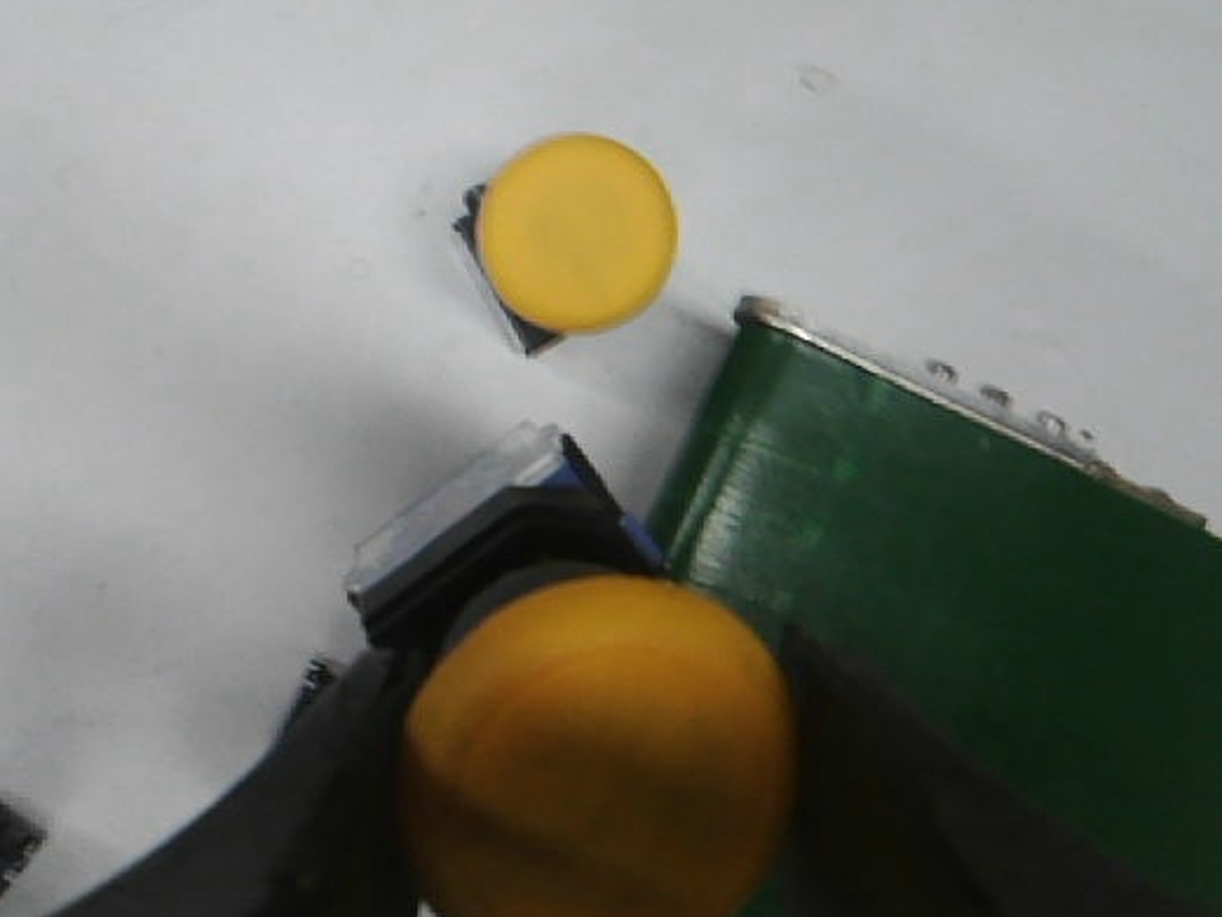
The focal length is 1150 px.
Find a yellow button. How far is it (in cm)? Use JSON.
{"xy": [578, 223], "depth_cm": 21.9}
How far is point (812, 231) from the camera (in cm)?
30.5
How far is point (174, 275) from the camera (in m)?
0.278
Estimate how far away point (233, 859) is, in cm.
7.8
